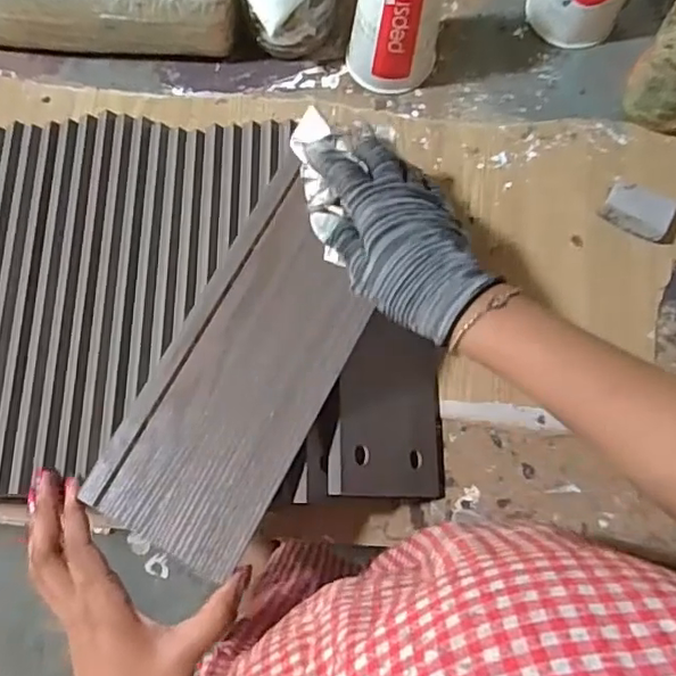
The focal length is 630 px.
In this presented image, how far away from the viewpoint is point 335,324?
0.457 meters

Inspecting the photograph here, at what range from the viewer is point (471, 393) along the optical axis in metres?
0.567

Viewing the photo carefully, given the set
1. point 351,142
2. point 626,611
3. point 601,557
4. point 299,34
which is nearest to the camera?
point 626,611

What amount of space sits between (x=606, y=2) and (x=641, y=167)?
16.0cm

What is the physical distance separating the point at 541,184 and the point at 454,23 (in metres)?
0.199

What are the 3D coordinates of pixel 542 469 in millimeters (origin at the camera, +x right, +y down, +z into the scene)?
(173, 112, 554)

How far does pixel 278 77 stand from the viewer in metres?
0.647

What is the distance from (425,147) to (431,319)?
28.5 cm

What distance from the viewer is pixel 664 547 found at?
1.789 feet

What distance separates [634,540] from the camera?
1.793 feet

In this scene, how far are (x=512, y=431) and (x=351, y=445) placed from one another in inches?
6.71

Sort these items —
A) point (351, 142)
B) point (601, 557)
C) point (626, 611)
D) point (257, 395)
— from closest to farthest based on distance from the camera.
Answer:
point (626, 611) → point (601, 557) → point (257, 395) → point (351, 142)

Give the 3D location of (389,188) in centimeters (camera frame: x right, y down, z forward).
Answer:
(3.5, -10.3, 43.5)

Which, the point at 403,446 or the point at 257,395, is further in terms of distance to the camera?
the point at 403,446

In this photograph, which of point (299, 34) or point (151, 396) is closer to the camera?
point (151, 396)

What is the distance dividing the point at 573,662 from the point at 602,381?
209 millimetres

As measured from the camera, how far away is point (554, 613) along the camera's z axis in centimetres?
21.6

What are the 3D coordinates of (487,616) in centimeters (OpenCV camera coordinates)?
(5.1, 9.5, 22.2)

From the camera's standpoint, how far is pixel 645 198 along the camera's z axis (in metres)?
0.600

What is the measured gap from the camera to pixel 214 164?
1.667 ft

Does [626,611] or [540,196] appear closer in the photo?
[626,611]

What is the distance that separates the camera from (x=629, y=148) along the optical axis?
2.100 ft

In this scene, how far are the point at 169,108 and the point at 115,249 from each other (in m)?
0.217
